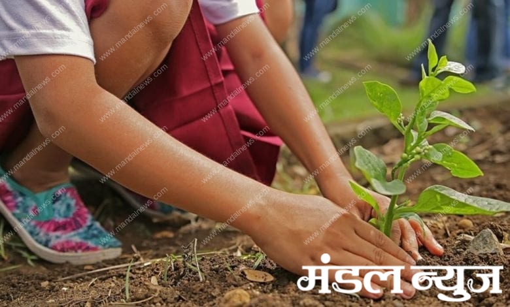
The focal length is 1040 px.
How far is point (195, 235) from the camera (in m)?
1.243
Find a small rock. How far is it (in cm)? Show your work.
Pixel: (485, 243)
Opposite edges: (470, 243), (500, 245)
Size in the image = sqrt((500 - 470)^2 + (245 - 243)^2) = 30 px
Real size ≈ 2.8 cm
Depth = focal length * real size / size in the image = 1040 * 2.8 / 30 = 97.1 cm
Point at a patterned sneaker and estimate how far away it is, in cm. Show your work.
Pixel: (137, 199)
Opposite edges: (72, 164), (192, 223)
Size in the image = sqrt((192 - 72)^2 + (223 - 164)^2) = 134 px
Real size ≈ 16.6 cm
Depth = focal length * real size / size in the image = 1040 * 16.6 / 134 = 128.8 cm
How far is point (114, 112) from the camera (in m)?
0.905
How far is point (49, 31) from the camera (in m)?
0.907
